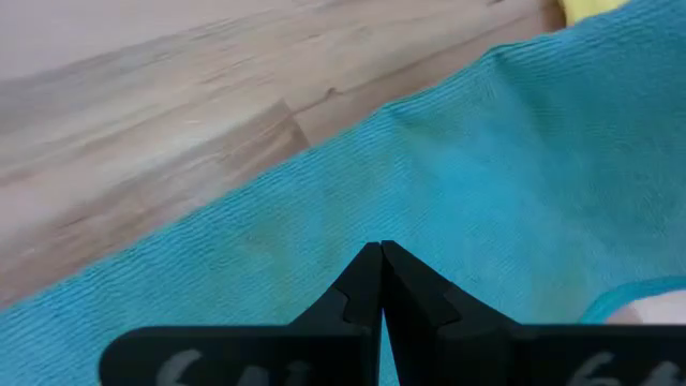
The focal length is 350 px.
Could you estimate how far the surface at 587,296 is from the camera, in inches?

~6.7 inches

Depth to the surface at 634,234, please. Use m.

~0.166 metres

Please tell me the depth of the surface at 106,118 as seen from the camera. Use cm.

~13.6 centimetres

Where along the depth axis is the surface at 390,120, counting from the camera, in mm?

~159 millimetres

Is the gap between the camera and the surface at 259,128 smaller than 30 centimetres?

Yep

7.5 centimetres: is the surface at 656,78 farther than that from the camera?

Yep

